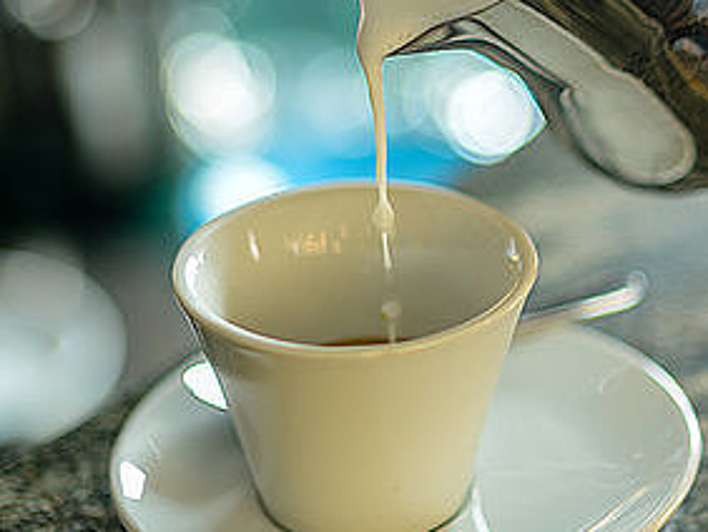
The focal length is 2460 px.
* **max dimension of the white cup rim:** 8.7 centimeters
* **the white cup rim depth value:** 57.6 centimeters
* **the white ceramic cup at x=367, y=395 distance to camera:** 58.1 centimeters
